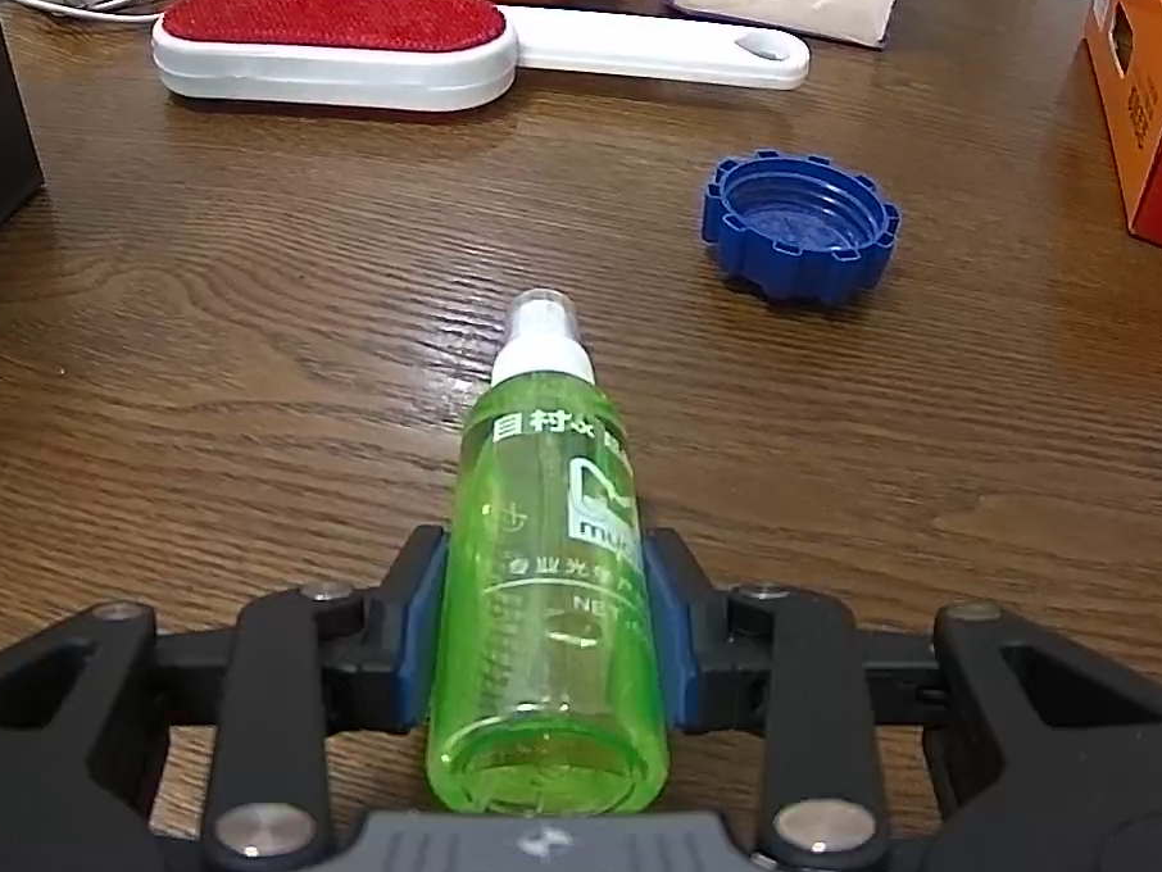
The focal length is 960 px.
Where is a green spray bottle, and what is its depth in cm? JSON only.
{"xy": [550, 717], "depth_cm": 10.3}
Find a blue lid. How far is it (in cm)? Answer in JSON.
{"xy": [827, 243], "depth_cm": 26.2}
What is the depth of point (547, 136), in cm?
31.5
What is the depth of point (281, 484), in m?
0.198
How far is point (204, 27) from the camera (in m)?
0.310
